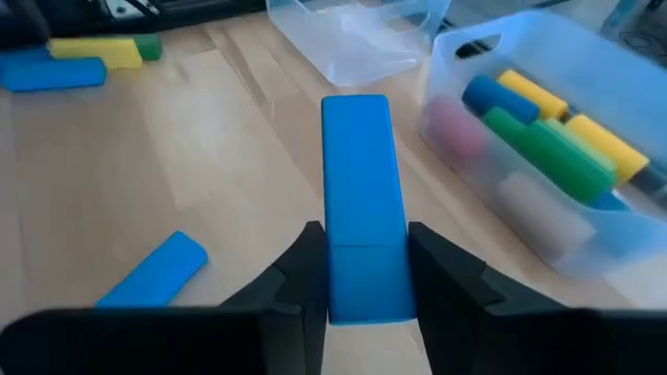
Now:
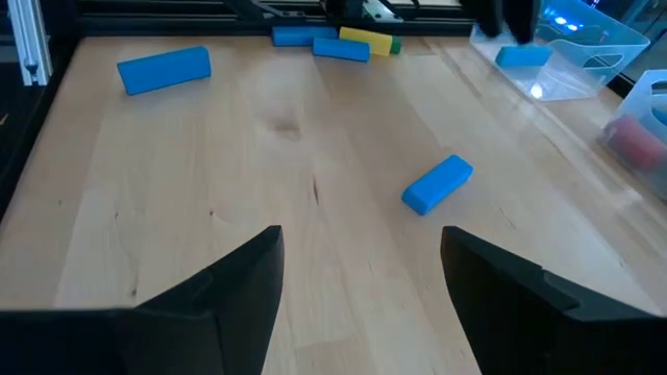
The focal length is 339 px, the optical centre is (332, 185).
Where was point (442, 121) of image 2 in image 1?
[196, 160]
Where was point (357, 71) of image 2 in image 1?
[81, 104]
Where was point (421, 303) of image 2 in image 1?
out of view
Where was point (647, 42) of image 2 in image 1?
out of view
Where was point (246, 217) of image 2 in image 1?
out of view
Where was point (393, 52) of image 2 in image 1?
[149, 59]
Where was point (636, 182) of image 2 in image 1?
[462, 187]
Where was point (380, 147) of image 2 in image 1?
[76, 240]
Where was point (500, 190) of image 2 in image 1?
[260, 264]
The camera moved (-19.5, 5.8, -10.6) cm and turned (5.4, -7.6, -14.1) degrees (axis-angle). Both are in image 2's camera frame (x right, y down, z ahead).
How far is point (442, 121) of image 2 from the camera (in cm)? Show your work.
Match in image 1: (196, 160)
Lens distortion: small
With the camera's turn undone = (196, 160) rotated by (-5.4, 7.6, 14.1) degrees = (252, 167)
Shift in x = 252 - 442 = -190 px
Pixels from centre = 252 - 332 = -80 px
Depth = (focal length * move right - pixels from centre * move ahead) / shift = (339 * (-19.5) - (-80) * (-10.6)) / (-190) = (-6610.5 - 848) / (-190) = -7458.5 / (-190) = 39.3 cm
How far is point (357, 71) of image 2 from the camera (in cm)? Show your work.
Match in image 1: (81, 104)
Lens distortion: small
With the camera's turn undone = (81, 104) rotated by (-5.4, 7.6, 14.1) degrees = (169, 94)
Shift in x = 169 - 357 = -188 px
Pixels from centre = 169 - 332 = -163 px
Depth = (focal length * move right - pixels from centre * move ahead) / shift = (339 * (-19.5) - (-163) * (-10.6)) / (-188) = (-6610.5 - 1727.8) / (-188) = -8338.3 / (-188) = 44.4 cm
